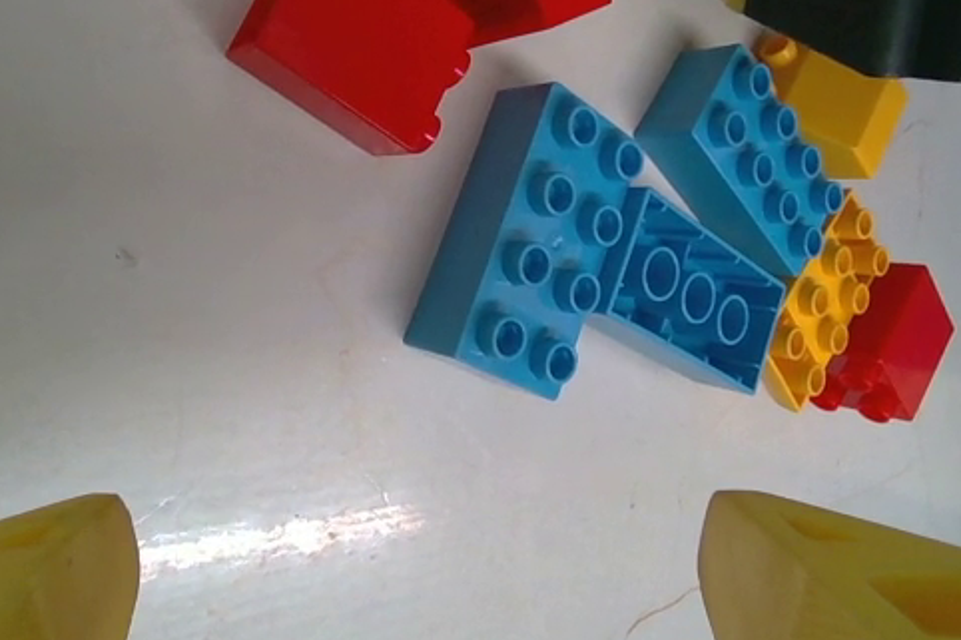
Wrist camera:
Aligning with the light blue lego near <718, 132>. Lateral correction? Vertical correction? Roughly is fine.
Right: 76 millimeters, then up: 12 millimeters
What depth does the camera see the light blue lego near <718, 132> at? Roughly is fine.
194 millimeters
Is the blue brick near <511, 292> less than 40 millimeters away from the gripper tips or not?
No
